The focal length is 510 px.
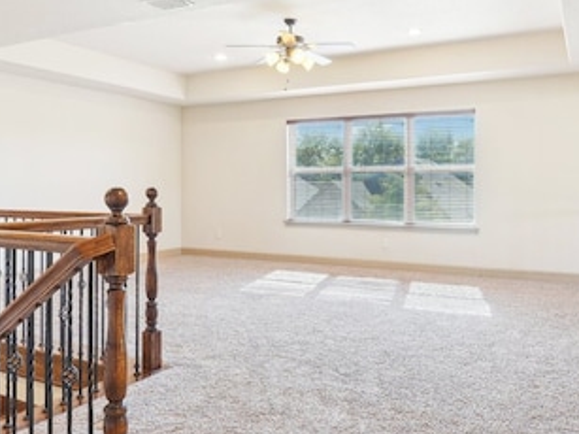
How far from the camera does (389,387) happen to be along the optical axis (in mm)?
2993

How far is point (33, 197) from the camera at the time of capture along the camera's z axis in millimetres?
6030

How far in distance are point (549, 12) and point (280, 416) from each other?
4.19 metres

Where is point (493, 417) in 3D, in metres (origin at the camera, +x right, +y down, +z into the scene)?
(1.02, 0.99, 2.60)

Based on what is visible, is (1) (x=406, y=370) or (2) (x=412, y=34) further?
(2) (x=412, y=34)

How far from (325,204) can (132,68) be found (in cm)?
316

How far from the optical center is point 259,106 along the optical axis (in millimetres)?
7533

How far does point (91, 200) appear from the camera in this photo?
6.72m

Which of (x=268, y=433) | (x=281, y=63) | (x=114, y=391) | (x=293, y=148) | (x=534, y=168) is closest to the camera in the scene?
(x=114, y=391)

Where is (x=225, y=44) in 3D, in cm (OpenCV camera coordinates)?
(-71, -196, 568)

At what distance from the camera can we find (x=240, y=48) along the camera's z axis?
5757mm

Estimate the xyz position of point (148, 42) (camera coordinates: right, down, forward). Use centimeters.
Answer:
(-157, -196, 564)

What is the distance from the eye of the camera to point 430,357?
347cm

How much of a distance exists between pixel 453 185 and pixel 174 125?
433 centimetres

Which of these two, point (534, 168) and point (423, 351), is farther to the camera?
point (534, 168)

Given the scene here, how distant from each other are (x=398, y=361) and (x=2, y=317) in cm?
241

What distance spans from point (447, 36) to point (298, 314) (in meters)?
3.32

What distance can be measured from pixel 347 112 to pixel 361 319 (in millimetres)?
3475

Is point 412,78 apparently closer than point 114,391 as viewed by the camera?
No

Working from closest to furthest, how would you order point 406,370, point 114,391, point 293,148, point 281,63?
point 114,391 → point 406,370 → point 281,63 → point 293,148

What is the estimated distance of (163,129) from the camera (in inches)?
308

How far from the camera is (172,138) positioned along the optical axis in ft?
26.3

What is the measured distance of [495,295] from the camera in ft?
17.2
